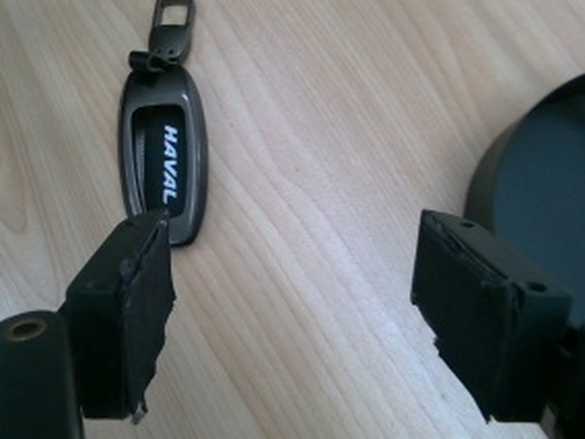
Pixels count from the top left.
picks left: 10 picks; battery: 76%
I'd like the distance from the camera to point (3, 283). Roughly 198 millimeters
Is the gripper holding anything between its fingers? No, the space between the fingers is empty.
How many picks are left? 10 picks
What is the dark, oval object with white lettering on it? A car key fob
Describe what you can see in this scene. A dark car key fob with a clip lies on a light wood-grain surface, and part of a dark round object with a raised rim shows at the right edge. Two black gripper fingers reach in from the lower left and lower right, with open space between them.
From where this photo was taken, how far away is point (320, 264)? Roughly 208 millimeters
How far from the camera would you say the fob at (163, 163) is? Roughly 200 millimeters
